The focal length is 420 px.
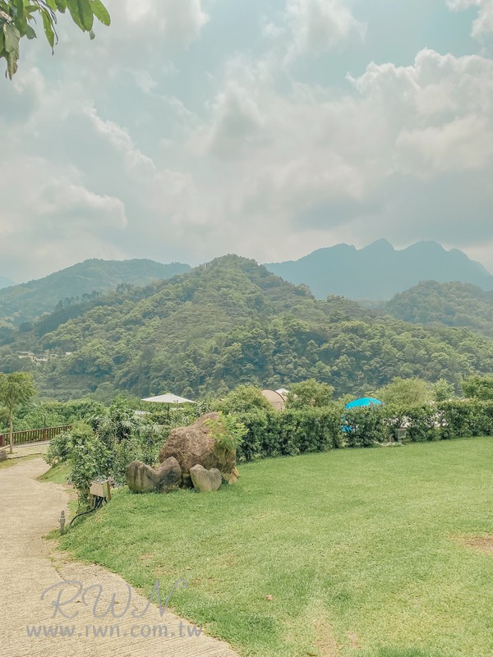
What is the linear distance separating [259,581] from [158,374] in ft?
239

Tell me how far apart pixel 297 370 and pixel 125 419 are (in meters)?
65.7

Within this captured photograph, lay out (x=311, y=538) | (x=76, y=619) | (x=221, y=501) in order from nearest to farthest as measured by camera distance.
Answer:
(x=76, y=619) → (x=311, y=538) → (x=221, y=501)

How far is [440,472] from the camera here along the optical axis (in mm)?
8836

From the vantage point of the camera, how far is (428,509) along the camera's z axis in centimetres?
596

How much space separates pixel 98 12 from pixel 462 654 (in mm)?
4068

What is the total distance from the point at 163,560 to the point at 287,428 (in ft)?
23.3

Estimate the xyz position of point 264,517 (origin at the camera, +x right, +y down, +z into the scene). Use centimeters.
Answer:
(26, 274, 607)

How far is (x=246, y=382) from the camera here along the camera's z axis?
73312mm

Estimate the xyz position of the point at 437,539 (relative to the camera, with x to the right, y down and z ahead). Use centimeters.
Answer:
(221, 243, 484)

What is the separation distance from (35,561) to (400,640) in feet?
14.3

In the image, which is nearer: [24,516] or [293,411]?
[24,516]

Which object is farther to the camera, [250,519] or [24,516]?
[24,516]

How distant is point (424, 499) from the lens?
6.61 m

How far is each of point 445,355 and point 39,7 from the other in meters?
73.7

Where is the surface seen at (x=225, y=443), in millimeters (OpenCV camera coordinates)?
(-414, 2264, 8281)

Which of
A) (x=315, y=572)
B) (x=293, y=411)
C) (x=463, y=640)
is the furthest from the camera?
(x=293, y=411)

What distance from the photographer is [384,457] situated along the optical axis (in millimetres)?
10789

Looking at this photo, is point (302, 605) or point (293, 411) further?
point (293, 411)

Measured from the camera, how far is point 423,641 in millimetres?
2982

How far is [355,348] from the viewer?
76125 mm

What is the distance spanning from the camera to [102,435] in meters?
10.5

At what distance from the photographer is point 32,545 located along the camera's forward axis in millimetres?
5918
